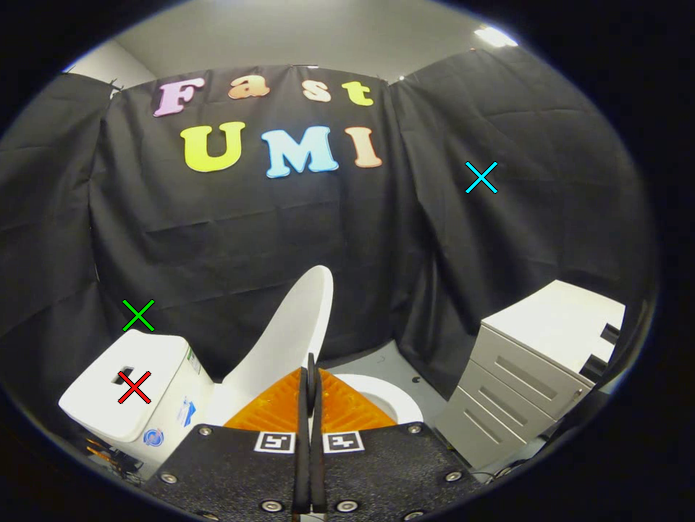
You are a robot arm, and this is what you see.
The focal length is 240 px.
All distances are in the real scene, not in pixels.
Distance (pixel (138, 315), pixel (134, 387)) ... 82 cm
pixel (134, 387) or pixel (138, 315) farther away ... Pixel (138, 315)
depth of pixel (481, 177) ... 92 cm
